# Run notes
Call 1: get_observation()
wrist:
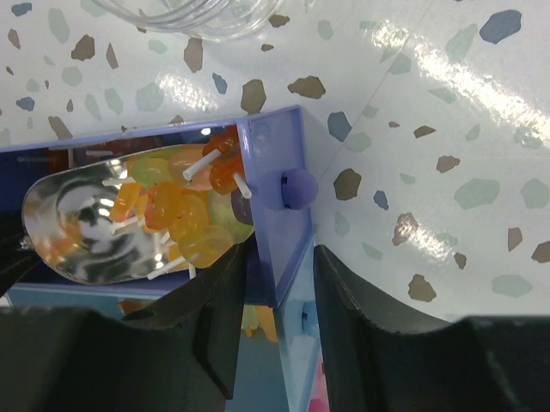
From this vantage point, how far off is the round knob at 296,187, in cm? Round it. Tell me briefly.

Estimated at 15 cm.

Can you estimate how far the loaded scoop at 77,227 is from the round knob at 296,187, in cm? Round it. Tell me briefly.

About 11 cm.

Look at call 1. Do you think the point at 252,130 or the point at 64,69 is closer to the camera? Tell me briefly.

The point at 252,130 is in front.

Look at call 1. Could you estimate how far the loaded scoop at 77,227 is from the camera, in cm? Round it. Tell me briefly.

I'd estimate 17 cm.

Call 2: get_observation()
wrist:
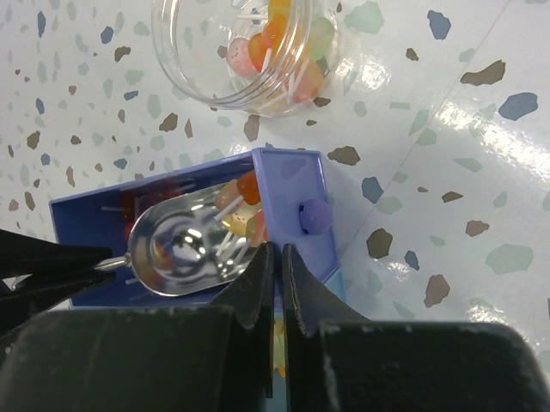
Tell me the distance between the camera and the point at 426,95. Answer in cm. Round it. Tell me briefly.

I'd say 18 cm.

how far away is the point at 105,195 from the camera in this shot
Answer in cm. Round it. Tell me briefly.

Roughly 22 cm from the viewpoint.

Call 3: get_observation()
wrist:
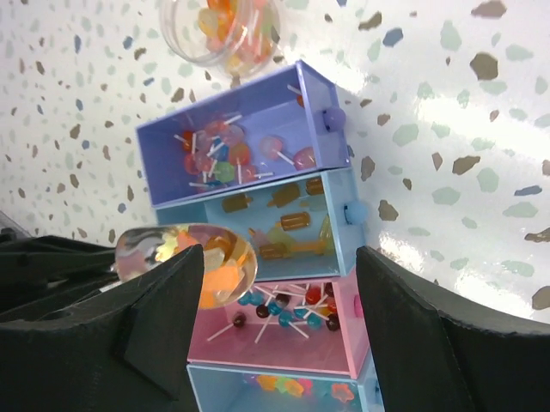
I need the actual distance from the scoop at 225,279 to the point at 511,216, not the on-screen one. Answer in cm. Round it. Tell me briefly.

I'd say 21 cm.

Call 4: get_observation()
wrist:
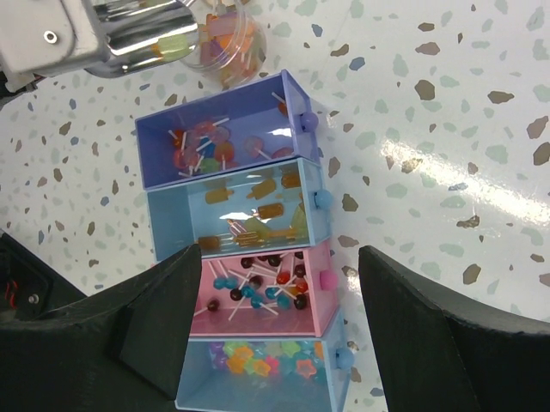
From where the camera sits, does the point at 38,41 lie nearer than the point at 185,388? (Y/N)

Y.

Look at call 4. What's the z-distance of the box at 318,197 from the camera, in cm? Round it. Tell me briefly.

Its depth is about 31 cm.

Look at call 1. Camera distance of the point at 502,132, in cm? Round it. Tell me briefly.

16 cm.

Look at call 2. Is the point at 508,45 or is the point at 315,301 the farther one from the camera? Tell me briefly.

Looks like the point at 508,45.

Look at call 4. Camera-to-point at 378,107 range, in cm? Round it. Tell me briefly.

Somewhere near 33 cm.

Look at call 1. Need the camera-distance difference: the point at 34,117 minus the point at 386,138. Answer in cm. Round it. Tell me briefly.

Close to 6 cm.

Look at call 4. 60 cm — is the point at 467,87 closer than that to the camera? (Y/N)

Y.

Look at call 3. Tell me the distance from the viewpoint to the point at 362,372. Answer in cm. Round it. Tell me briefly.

About 24 cm from the camera.

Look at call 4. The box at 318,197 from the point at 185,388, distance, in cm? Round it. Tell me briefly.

Straight line: 24 cm.

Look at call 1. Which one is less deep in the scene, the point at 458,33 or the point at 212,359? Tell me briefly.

The point at 212,359 sits closer.

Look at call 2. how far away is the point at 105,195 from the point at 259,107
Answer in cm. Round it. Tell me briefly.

Close to 11 cm.

